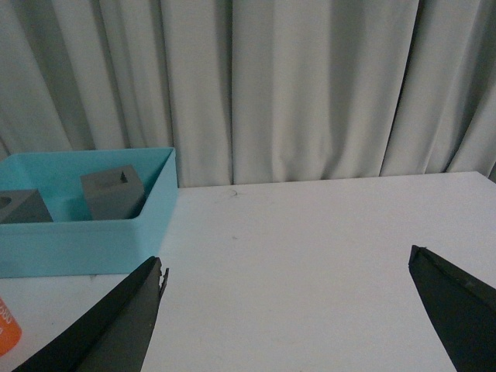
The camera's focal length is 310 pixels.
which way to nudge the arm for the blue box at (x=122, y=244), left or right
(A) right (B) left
B
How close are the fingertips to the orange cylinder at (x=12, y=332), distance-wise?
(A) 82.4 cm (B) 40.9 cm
B
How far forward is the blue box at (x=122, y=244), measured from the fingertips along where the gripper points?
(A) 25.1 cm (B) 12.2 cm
A
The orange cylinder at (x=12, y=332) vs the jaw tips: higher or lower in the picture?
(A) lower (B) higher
A
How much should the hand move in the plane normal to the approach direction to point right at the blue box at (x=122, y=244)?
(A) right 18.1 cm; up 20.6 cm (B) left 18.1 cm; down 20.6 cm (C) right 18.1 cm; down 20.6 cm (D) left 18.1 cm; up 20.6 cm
B
